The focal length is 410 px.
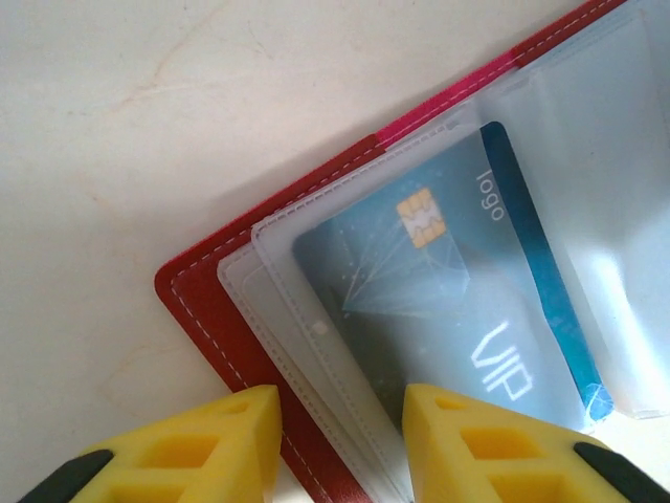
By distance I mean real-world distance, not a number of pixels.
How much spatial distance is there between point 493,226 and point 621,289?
5.0 centimetres

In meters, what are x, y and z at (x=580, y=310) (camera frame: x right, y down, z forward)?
(0.065, 0.016, 0.109)

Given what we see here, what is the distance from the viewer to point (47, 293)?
0.265 feet

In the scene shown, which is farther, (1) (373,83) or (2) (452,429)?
(1) (373,83)

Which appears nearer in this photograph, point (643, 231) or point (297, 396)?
point (297, 396)

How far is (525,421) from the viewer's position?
70 mm

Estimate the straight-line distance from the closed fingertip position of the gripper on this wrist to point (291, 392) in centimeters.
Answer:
1.2

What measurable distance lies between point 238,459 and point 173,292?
0.039m

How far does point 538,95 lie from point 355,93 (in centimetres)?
4.8

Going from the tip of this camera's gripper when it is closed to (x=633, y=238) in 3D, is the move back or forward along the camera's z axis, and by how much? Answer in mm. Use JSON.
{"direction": "forward", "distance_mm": 20}

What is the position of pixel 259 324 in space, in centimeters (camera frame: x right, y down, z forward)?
(-1.7, 1.6, 8.9)

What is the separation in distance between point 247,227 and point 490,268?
0.056 m

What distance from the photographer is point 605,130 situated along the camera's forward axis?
10.9 cm

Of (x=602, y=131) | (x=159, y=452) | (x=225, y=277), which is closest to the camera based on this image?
(x=159, y=452)

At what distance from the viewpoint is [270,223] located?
8.5 centimetres

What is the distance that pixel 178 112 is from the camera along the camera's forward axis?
0.084m

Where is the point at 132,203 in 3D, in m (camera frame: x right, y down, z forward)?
(-0.041, -0.010, 0.084)

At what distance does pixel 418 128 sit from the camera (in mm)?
95

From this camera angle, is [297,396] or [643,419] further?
[643,419]

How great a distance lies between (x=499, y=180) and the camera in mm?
95

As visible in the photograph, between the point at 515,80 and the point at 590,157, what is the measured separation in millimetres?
29

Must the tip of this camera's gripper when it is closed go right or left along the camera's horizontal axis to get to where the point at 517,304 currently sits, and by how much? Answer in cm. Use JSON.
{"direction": "right", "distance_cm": 4.3}

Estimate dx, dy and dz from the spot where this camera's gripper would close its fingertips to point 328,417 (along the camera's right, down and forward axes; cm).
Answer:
(-0.3, 0.4, 0.1)

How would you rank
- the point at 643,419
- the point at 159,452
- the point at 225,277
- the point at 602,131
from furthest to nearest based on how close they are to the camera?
the point at 643,419 > the point at 602,131 > the point at 225,277 > the point at 159,452

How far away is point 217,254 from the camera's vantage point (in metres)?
0.087

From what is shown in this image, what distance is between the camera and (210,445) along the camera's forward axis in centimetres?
7.0
